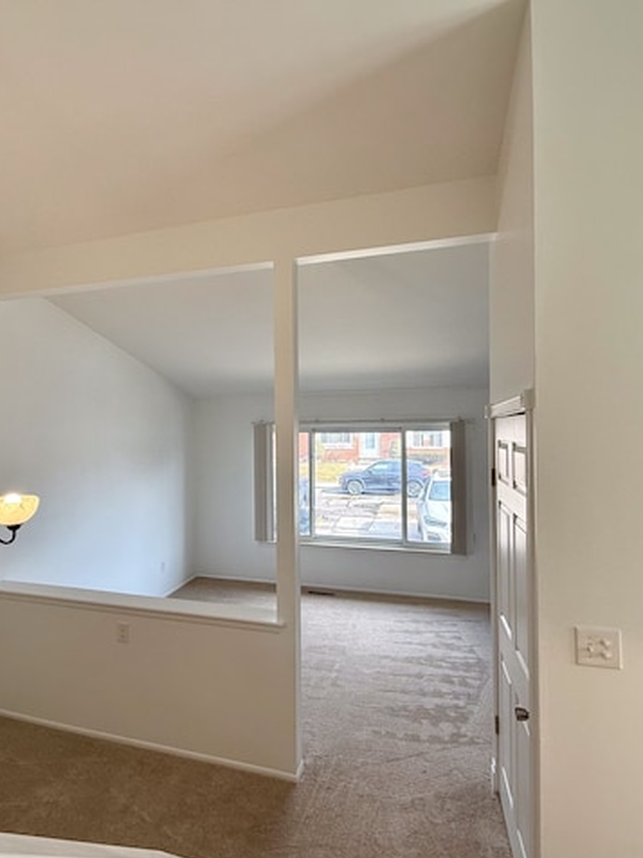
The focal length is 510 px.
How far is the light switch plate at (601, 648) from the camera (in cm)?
145.9
